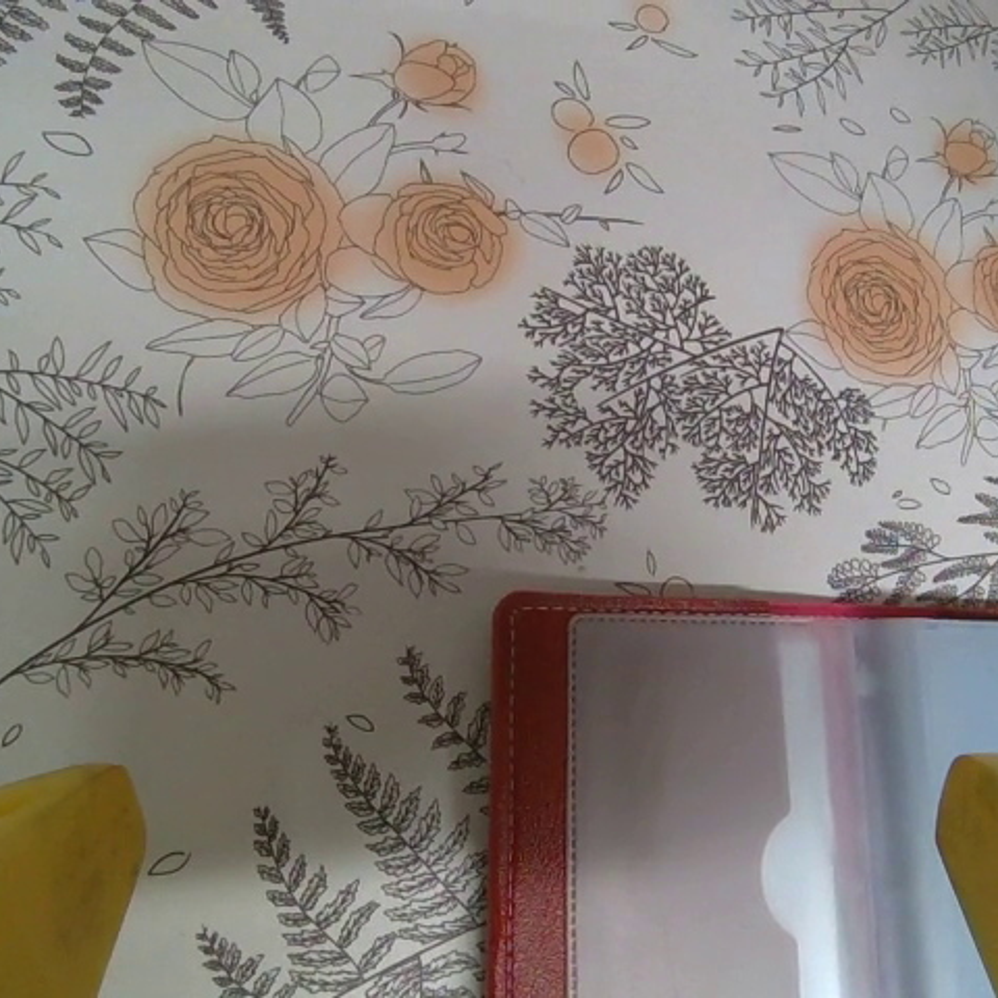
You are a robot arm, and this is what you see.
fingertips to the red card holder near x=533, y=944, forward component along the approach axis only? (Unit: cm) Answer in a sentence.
Moving straight along its axis, the tool tip reaches the level of the red card holder near x=533, y=944 after 2.5 centimeters.
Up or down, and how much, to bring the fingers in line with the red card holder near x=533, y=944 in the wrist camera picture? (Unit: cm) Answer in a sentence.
In end-effector coordinates, the vertical delta from the gripper's pointing axis to the red card holder near x=533, y=944 is 6.1 centimeters down.
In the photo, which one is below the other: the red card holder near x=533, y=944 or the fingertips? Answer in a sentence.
The red card holder near x=533, y=944 appears below the fingertips in the photo.
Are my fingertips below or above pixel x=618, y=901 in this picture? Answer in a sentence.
In the picture, the fingertips are above pixel x=618, y=901.
